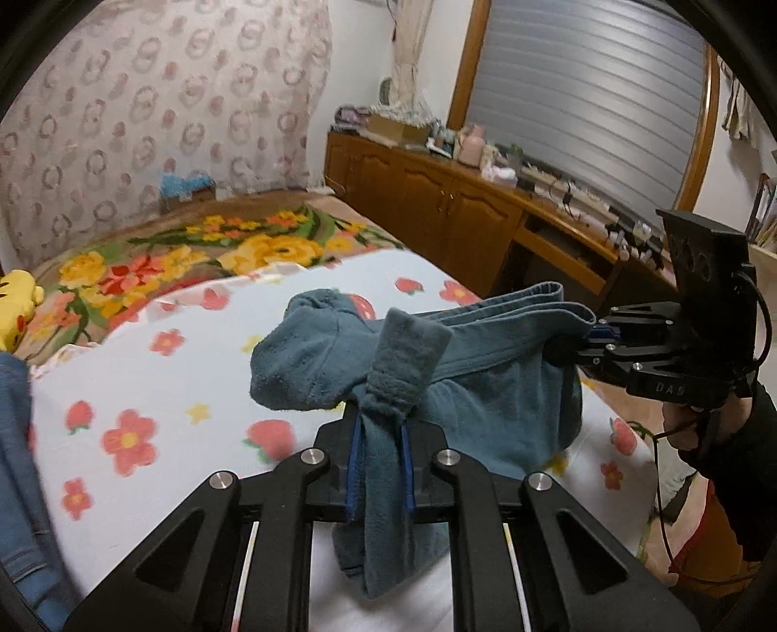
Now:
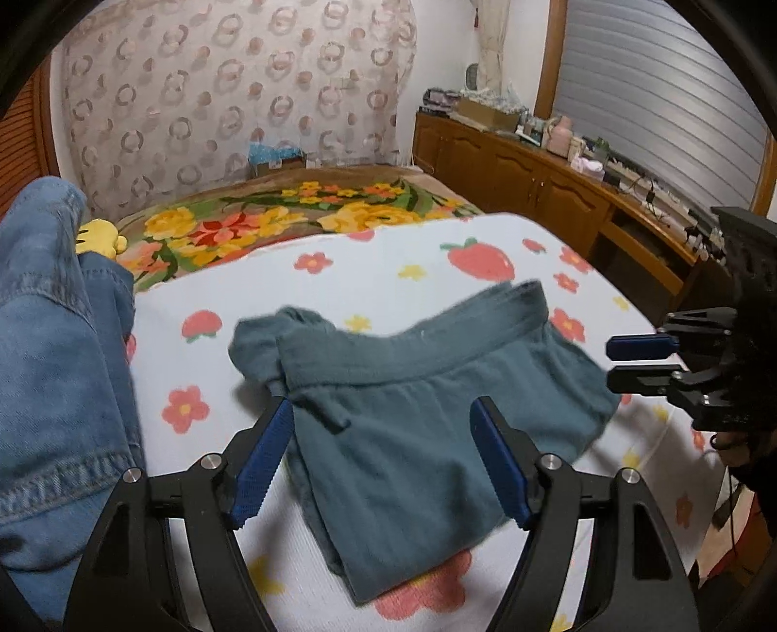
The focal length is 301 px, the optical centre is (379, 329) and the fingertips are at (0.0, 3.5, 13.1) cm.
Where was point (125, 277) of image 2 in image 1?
[22, 367]
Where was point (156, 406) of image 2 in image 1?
[56, 495]
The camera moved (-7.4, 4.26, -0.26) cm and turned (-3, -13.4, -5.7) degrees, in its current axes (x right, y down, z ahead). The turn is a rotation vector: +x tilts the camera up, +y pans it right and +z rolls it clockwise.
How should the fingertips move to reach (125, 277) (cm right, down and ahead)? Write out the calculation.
In image 1: (22, 367)
Lens distortion: too large to triangulate
Depth ≈ 19.8 cm
Right of the camera ≈ -23.3 cm
Down from the camera ≈ -4.8 cm
Offset = (right, down, depth) - fingertips = (-23.3, -4.8, 19.8) - (0.0, 3.5, 13.1) = (-23.3, -8.3, 6.7) cm
If I closed now, would that point be between the fingertips? no
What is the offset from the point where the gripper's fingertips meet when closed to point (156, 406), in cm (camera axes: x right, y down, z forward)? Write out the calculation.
In image 1: (56, 495)
Lens distortion: too large to triangulate
Depth ≈ 15.0 cm
Right of the camera ≈ -14.5 cm
Down from the camera ≈ 5.0 cm
Offset = (right, down, depth) - fingertips = (-14.5, 5.0, 15.0) - (0.0, 3.5, 13.1) = (-14.5, 1.5, 1.9) cm
If I closed now, would that point be between the fingertips? no
